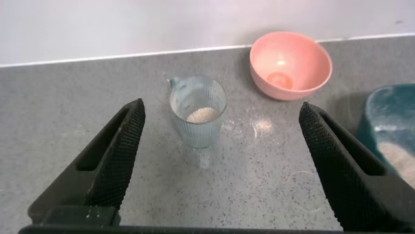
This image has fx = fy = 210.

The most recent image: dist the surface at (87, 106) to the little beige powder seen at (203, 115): 236 millimetres
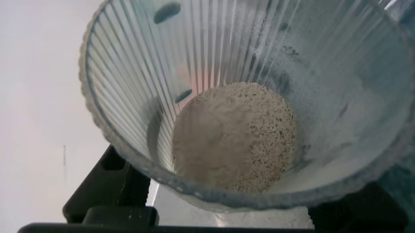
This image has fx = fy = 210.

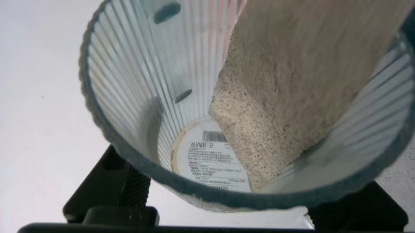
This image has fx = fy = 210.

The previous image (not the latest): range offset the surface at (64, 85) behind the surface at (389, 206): 246 millimetres
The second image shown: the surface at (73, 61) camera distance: 300 millimetres
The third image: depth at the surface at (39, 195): 356 millimetres
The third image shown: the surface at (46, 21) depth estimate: 329 millimetres
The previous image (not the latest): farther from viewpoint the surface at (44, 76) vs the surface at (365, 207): The surface at (44, 76)
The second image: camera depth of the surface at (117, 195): 73 millimetres
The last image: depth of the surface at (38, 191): 355 millimetres
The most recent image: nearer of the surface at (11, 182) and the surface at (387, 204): The surface at (387, 204)
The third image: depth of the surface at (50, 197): 356 millimetres
